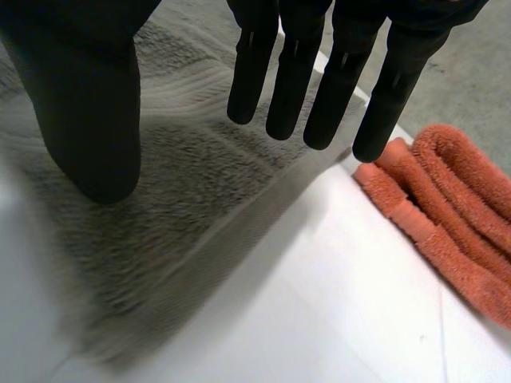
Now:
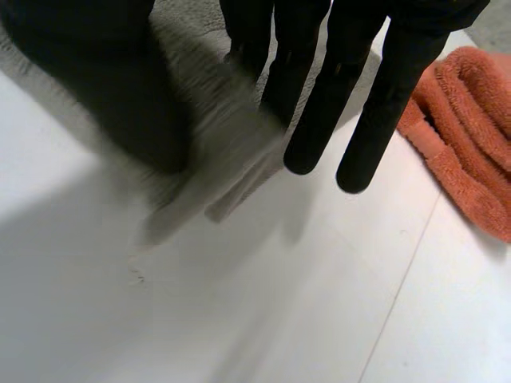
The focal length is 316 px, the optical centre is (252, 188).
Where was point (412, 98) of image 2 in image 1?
[391, 176]
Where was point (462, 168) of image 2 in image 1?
[460, 251]
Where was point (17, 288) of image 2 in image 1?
out of view
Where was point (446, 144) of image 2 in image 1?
[436, 224]
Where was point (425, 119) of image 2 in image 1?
[408, 198]
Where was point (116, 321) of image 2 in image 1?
out of view
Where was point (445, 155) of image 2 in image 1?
[439, 236]
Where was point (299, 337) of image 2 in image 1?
out of view
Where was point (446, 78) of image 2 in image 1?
[424, 154]
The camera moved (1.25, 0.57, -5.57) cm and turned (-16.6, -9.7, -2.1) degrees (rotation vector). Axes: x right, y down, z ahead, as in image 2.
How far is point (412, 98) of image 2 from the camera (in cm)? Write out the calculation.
Match in image 1: (391, 176)
Lens distortion: small
Without the rotation = (391, 176) rotated by (16.6, 9.7, 2.1) degrees = (474, 81)
Parallax in x = 474 - 412 = 62 px
Pixels from centre = 474 - 252 = 222 px
Depth = (focal length * move right - pixels from centre * move ahead) / parallax = (316 * 1.25 - 222 * (-5.57)) / 62 = (395 - (-1236.54)) / 62 = 1631.54 / 62 = 26.3 cm
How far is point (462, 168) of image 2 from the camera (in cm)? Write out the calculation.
Match in image 1: (460, 251)
Lens distortion: small
Without the rotation = (460, 251) rotated by (16.6, 9.7, 2.1) degrees = (540, 170)
Parallax in x = 540 - 462 = 78 px
Pixels from centre = 540 - 252 = 288 px
Depth = (focal length * move right - pixels from centre * move ahead) / parallax = (316 * 1.25 - 288 * (-5.57)) / 78 = (395 - (-1604.16)) / 78 = 1999.16 / 78 = 25.6 cm
